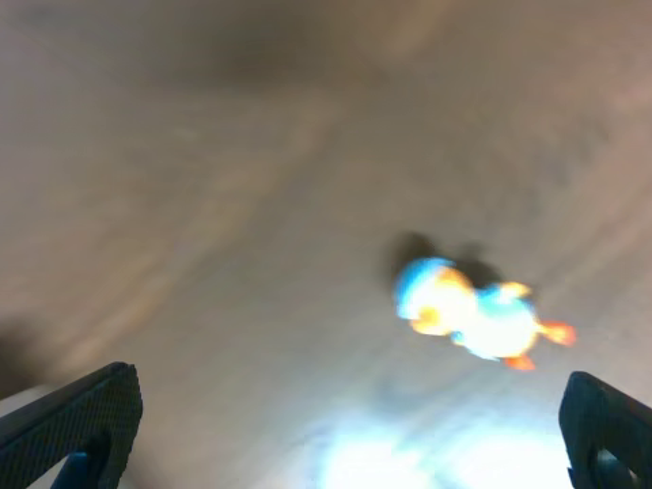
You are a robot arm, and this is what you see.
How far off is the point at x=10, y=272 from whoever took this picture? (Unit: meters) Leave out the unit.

0.398

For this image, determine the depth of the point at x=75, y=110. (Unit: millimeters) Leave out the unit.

400

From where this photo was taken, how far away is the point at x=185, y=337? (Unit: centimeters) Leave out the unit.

38.3

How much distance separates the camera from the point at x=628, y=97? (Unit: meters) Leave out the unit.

0.362

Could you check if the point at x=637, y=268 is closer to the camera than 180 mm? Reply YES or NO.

NO

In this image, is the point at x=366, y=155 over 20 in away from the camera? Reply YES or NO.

NO

